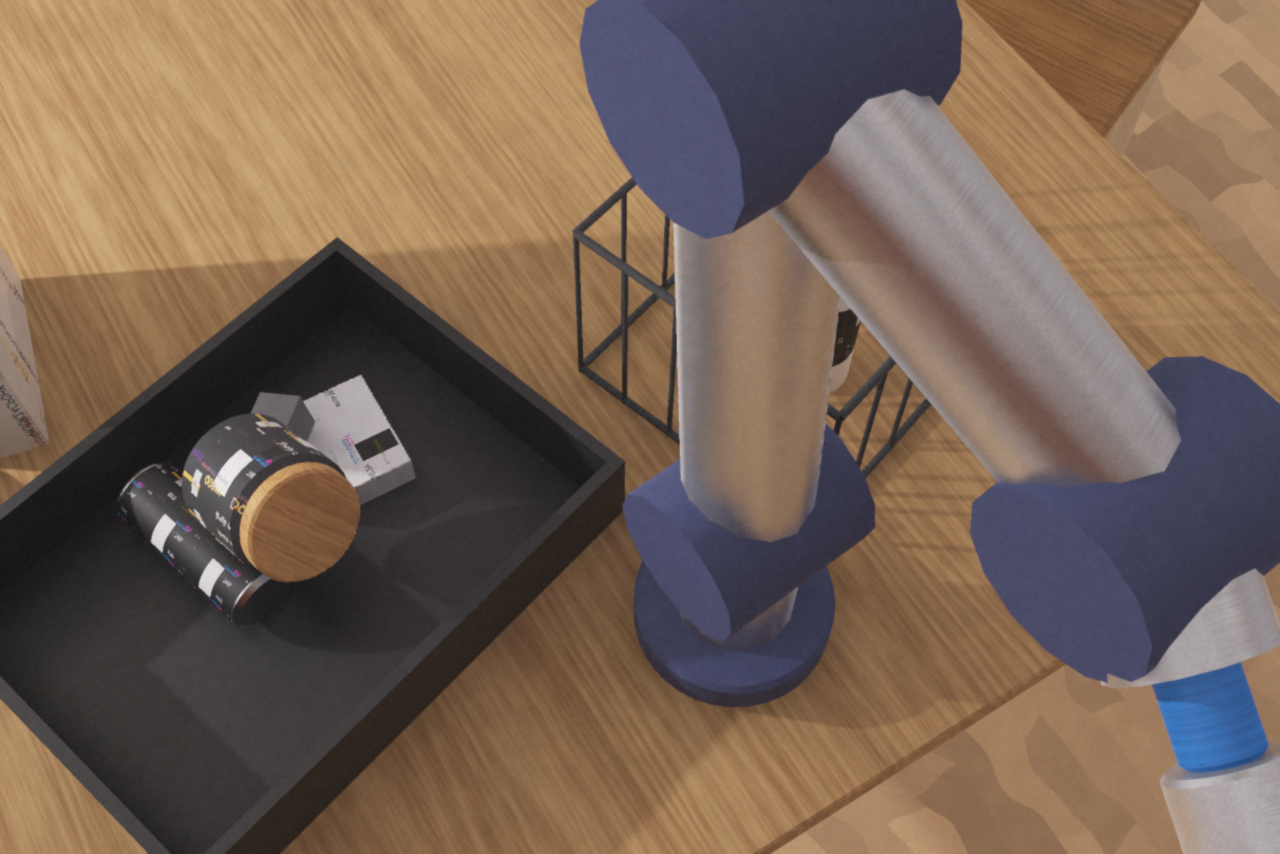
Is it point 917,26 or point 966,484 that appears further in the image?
point 966,484

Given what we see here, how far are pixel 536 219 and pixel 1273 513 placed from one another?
0.73m

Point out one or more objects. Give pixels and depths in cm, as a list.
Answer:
- jar (271, 497): 92.9 cm

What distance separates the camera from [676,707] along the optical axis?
3.352 feet

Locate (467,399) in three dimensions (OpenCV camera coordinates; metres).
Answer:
(-0.135, -0.022, 1.145)

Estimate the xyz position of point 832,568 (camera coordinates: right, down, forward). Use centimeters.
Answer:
(14.2, 10.5, 107.8)

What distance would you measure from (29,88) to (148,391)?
418 mm

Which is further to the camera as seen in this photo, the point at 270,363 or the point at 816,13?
the point at 270,363

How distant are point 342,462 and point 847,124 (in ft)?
1.98

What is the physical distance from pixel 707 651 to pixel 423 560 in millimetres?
224

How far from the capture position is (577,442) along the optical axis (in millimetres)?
1049

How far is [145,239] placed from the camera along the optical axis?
1.22 m

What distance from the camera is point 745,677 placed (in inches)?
39.25

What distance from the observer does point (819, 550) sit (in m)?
0.89

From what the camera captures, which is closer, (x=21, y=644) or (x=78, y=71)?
(x=21, y=644)

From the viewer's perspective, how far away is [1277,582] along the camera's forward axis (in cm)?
208.6

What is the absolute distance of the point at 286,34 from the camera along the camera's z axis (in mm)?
1346

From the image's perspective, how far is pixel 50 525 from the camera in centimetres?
105.3
